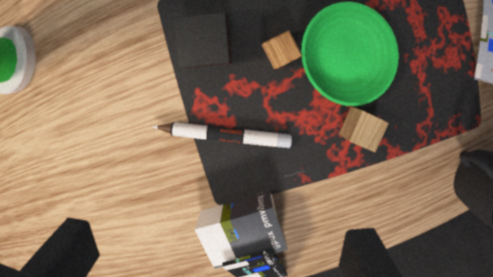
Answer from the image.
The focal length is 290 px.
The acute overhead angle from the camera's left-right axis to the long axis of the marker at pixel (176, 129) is 6 deg.
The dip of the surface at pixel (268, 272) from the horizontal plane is 32 deg.
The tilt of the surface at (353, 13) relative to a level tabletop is 47 deg.
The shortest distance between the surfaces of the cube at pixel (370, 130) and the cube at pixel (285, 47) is 8 cm.
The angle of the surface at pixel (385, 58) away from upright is 45 deg.
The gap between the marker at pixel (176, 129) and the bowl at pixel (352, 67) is 5 cm.
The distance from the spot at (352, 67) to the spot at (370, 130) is 7 cm.
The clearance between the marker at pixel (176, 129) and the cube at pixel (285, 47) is 7 cm.
